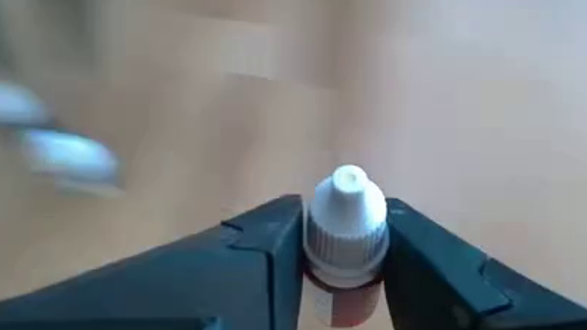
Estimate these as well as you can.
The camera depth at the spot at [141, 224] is twenty-four centimetres.
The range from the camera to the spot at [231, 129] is twenty-six centimetres.
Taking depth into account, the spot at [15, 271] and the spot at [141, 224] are six centimetres apart.
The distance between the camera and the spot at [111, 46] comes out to twenty-nine centimetres.
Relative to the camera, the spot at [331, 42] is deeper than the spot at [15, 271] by five centimetres.
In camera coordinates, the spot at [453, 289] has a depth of seven centimetres.
